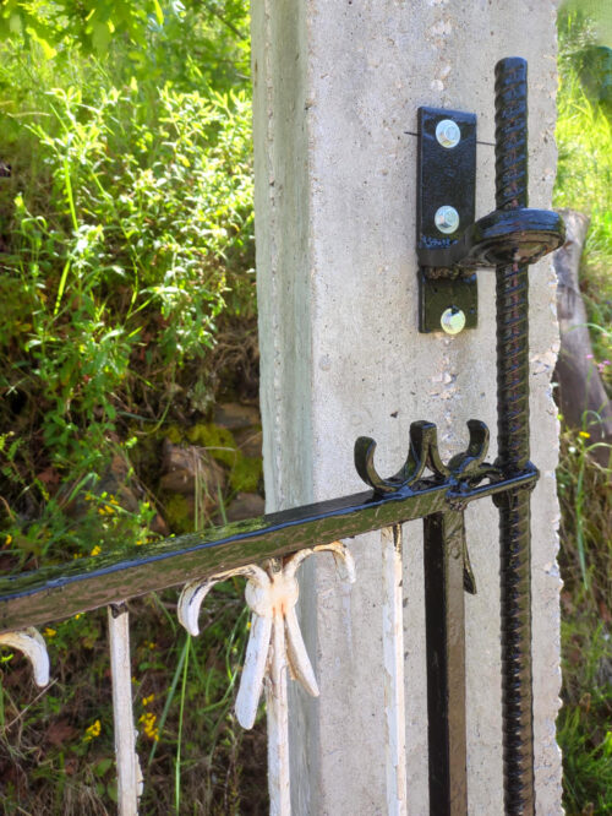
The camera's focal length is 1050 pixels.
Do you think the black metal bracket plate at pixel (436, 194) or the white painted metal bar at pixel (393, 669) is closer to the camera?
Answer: Looks like the white painted metal bar.
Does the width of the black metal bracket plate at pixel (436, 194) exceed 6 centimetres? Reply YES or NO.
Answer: NO
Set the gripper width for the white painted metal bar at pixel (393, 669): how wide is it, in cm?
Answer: 1.0 centimetres, roughly.
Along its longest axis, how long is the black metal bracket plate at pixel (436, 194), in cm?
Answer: 15.8 centimetres.
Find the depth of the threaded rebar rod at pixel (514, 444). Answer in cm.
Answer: Approximately 65.1 centimetres.
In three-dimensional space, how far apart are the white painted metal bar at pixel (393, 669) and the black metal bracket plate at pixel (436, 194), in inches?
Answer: The distance is about 13.2 inches.
